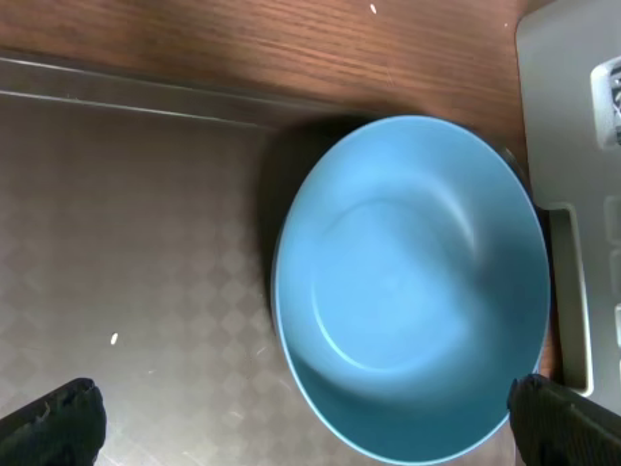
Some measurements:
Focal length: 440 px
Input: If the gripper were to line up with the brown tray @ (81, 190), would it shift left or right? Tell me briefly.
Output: Left, as far as I can tell.
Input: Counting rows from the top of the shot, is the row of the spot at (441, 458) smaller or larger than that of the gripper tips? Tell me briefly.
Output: The row number is larger for the spot at (441, 458).
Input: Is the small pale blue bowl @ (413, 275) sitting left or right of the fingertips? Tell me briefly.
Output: The small pale blue bowl @ (413, 275)? right.
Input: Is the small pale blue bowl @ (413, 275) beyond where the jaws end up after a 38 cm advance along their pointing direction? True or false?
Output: false
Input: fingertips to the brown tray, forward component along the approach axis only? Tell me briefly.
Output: 14.6 cm forward.
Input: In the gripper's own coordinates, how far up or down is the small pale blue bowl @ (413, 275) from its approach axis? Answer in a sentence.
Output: Move the gripper 8.4 cm down.
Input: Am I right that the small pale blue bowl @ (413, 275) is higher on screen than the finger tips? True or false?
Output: True.
